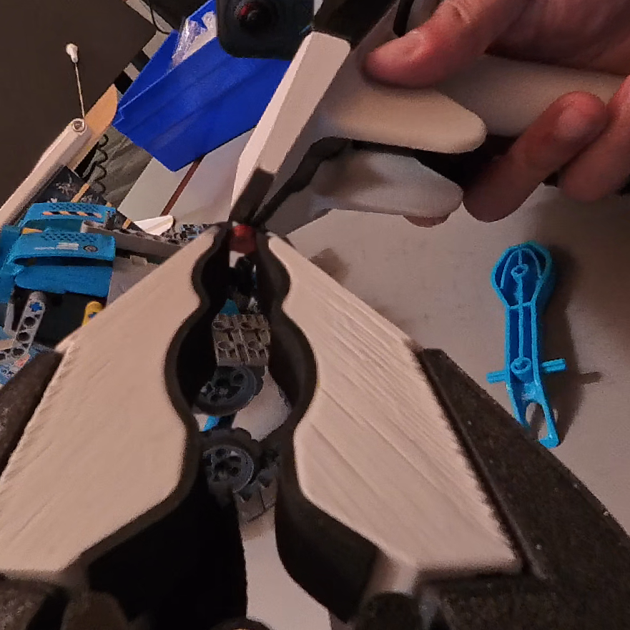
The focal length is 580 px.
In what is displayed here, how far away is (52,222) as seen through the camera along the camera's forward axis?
0.840 feet

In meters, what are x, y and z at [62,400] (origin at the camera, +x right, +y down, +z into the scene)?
(-0.038, 0.013, 0.081)

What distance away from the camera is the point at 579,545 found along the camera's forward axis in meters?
0.071

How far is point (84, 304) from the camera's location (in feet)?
0.812

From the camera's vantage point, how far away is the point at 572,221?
27.4 centimetres

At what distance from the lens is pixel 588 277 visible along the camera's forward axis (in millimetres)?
249

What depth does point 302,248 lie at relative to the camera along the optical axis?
40.1 centimetres

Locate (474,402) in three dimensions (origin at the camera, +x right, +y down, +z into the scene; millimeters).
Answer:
(22, 13, 89)

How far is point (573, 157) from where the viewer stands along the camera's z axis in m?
0.209

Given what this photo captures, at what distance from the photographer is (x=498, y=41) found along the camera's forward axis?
0.197 m

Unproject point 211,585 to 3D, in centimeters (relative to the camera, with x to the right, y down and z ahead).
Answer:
(-4.6, 11.3, 24.3)

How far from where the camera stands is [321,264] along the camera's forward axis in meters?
0.374
